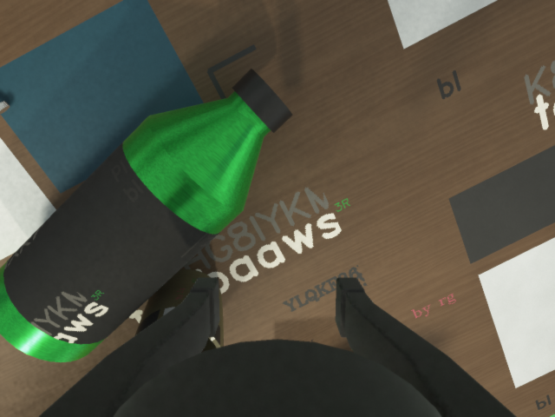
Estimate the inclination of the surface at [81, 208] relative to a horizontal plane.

49°

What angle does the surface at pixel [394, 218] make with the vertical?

90°

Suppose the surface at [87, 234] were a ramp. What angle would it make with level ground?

28°

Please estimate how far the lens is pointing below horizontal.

69°

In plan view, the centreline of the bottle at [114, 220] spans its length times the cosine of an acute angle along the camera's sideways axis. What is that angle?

42°

